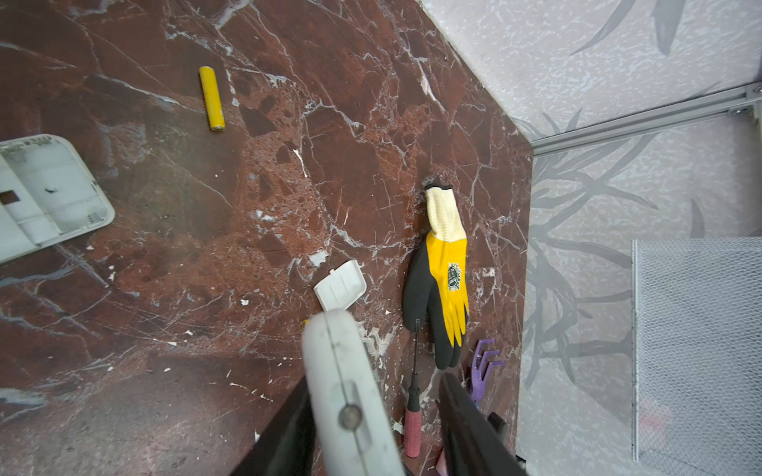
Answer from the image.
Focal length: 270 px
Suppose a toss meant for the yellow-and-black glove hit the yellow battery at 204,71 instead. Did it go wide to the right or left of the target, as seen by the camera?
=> Left.
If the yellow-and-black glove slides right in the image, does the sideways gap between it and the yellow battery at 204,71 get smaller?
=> No.
